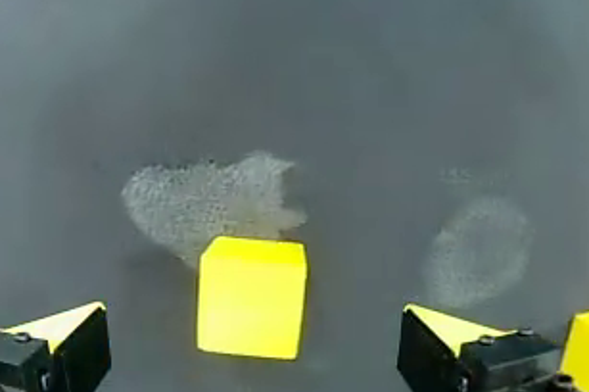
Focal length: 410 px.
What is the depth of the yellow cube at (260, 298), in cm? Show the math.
Real size ≈ 3.0 cm
Opposite edges: (197, 293), (302, 302)
Size in pixels = √((302 - 197)² + (302 - 293)²) = 105 px
Depth = focal length × real size / size in pixels = 410 × 3.0 / 105 = 11.7 cm
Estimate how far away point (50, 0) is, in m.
0.144
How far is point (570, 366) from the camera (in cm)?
12.3
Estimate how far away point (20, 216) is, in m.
0.145
